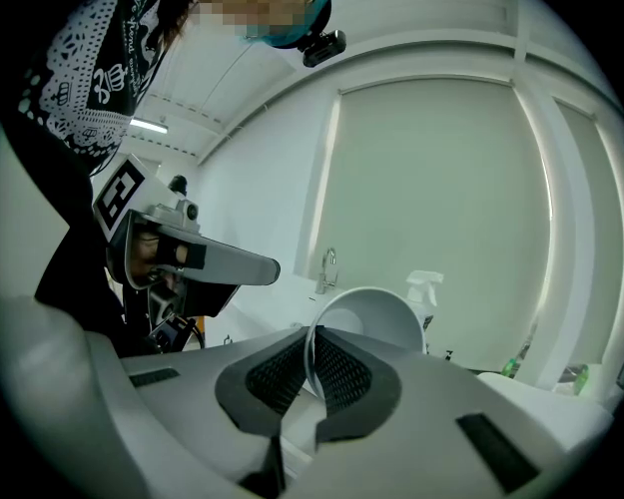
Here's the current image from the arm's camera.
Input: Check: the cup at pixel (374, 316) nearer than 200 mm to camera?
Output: yes
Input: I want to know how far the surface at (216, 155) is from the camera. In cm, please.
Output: 238.4 cm
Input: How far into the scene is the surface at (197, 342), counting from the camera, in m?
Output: 0.998 m
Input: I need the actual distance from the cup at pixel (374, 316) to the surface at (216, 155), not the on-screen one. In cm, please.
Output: 357.3 cm
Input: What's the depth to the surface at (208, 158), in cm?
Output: 270.8 cm
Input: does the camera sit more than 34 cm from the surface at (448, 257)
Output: yes
